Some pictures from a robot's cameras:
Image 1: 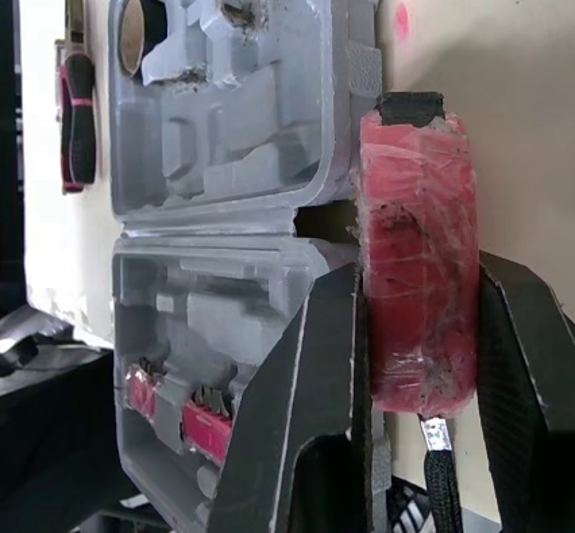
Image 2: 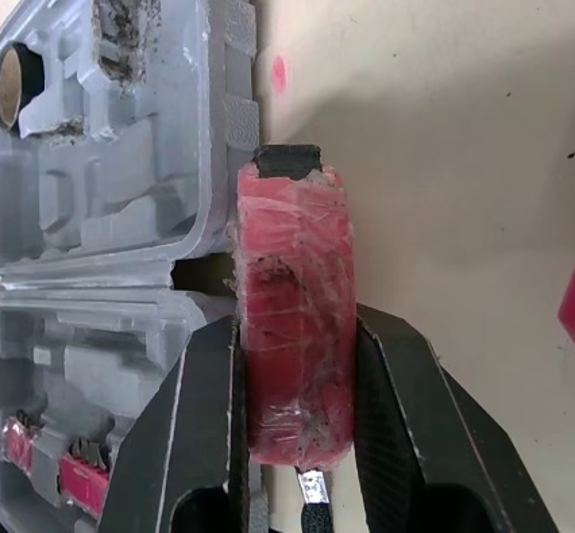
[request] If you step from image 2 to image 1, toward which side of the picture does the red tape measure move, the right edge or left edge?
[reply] right edge
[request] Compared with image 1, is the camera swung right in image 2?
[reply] yes
